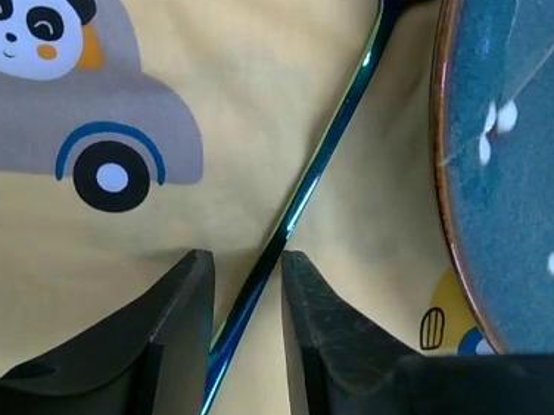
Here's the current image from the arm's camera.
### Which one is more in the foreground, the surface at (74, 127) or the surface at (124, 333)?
The surface at (124, 333), it seems.

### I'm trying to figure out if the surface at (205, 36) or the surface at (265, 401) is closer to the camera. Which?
The surface at (205, 36), I think.

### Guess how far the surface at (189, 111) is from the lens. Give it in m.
I'd estimate 0.138 m.

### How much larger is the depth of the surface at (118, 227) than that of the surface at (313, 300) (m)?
Close to 0.036 m.

